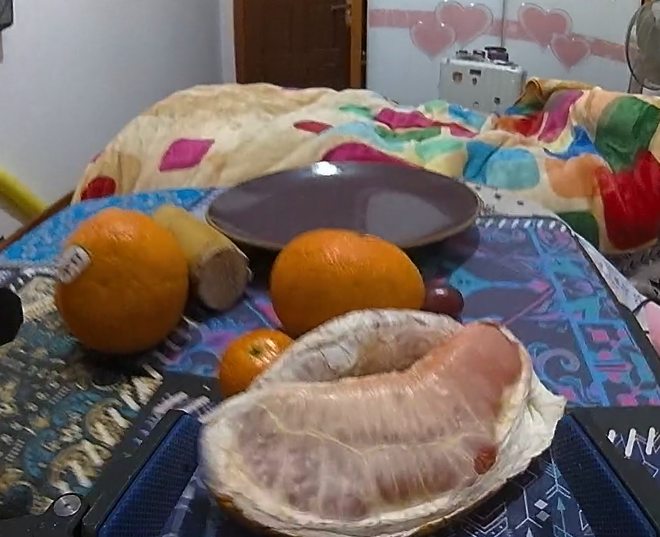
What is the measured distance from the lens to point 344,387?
118mm

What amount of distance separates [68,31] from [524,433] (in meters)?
1.858

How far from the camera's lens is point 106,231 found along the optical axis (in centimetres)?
16.6

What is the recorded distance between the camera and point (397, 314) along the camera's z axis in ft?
0.458

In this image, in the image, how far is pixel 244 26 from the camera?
2.483m

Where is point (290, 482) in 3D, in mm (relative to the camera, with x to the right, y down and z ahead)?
(-11, 53, 96)

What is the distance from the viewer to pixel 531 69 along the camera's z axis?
5.766ft

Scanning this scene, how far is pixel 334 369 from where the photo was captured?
0.124m

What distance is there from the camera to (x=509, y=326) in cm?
18.9

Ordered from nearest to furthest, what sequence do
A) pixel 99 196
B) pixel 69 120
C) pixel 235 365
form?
pixel 235 365 → pixel 99 196 → pixel 69 120

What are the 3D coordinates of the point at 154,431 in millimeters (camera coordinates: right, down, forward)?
(-46, 40, 94)

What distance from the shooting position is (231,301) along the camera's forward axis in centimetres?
21.4

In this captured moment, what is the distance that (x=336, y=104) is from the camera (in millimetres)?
951

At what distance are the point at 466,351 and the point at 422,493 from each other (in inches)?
2.04

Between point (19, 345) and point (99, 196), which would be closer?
point (19, 345)

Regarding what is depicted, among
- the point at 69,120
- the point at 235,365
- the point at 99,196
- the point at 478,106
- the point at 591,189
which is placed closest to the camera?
the point at 235,365

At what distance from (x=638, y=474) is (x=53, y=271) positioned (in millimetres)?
355

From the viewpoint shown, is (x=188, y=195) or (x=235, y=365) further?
(x=188, y=195)

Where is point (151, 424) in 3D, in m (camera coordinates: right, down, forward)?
(-0.070, 0.057, 0.142)

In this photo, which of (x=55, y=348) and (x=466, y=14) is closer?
(x=55, y=348)

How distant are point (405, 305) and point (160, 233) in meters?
0.114

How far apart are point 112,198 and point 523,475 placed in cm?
44.9

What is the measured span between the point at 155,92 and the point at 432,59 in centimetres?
142.6
